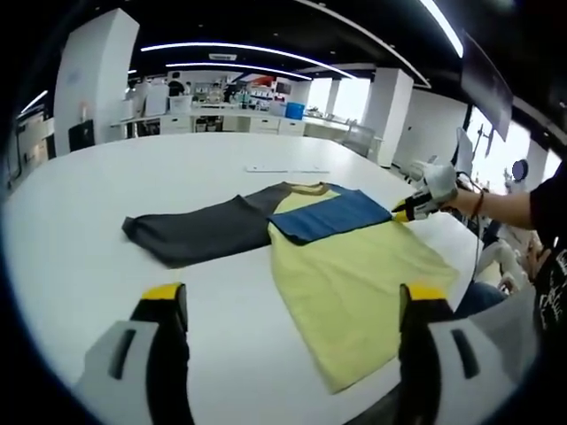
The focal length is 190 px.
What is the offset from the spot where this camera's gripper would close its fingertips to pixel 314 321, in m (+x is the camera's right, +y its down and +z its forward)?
(0.029, 0.085, 0.068)

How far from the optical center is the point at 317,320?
19.5 cm

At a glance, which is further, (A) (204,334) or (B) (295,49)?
(B) (295,49)

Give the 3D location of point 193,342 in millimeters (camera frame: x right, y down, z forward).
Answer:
(-103, 141, 139)

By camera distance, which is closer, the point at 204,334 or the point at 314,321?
the point at 204,334

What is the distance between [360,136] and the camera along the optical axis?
2.724m

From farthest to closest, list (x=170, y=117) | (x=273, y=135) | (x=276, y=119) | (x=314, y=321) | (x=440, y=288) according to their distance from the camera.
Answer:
1. (x=276, y=119)
2. (x=170, y=117)
3. (x=273, y=135)
4. (x=440, y=288)
5. (x=314, y=321)

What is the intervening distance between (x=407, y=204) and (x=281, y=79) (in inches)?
294.90

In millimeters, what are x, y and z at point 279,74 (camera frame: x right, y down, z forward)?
(-460, -5132, 5872)

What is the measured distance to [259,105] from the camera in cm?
529.7

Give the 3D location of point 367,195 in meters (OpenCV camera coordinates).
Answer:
(0.235, -0.040, 0.549)

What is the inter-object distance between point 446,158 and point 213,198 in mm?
5160

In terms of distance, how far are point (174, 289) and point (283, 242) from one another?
222 millimetres

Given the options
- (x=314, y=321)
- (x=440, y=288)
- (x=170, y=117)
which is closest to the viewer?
(x=314, y=321)

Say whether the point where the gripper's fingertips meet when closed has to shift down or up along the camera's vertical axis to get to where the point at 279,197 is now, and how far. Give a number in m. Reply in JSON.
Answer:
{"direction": "up", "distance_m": 0.074}

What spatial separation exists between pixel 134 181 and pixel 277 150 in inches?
22.86

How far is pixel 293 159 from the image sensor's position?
0.711 m

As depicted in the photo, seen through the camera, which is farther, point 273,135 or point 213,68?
point 213,68

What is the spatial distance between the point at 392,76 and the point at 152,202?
4.977 meters

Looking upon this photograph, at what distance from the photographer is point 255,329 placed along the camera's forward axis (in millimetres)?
172

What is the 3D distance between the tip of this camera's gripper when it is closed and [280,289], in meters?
0.117

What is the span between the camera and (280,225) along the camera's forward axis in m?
0.333

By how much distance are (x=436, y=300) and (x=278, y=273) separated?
0.211m

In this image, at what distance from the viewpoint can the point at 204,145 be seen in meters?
0.709

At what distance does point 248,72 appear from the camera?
17.572 feet

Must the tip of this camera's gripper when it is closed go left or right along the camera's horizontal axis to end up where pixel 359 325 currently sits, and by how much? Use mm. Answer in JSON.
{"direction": "right", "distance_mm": 88}

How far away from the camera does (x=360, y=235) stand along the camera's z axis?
358 millimetres
